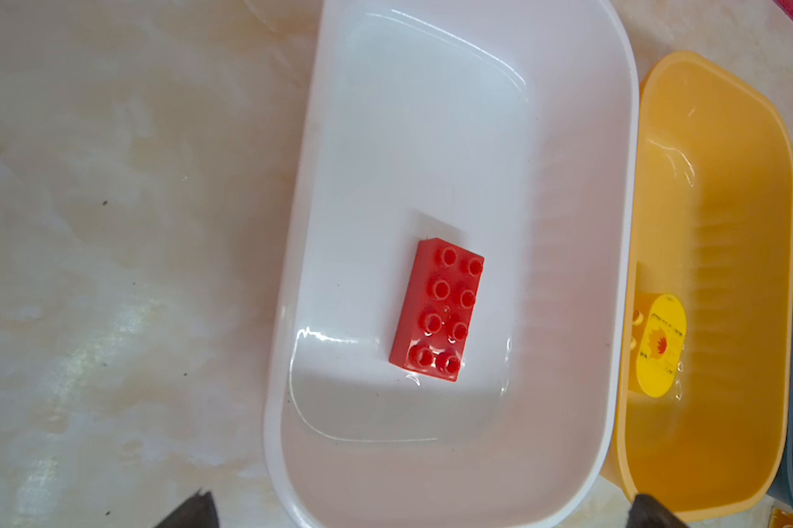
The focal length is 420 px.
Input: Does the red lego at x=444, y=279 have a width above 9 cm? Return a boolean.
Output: false
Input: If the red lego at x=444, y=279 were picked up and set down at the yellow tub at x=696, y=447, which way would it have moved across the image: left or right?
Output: right
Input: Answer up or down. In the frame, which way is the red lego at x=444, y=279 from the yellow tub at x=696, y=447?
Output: up
